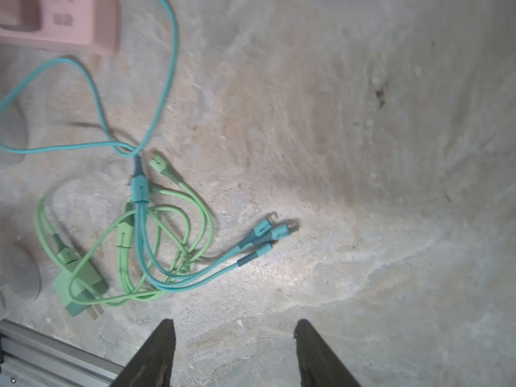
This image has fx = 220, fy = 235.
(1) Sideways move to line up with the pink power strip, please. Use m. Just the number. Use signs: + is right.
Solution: -0.126
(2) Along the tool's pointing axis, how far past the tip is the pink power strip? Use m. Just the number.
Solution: 0.154
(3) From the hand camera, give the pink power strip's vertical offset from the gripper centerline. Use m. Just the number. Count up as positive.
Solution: +0.132
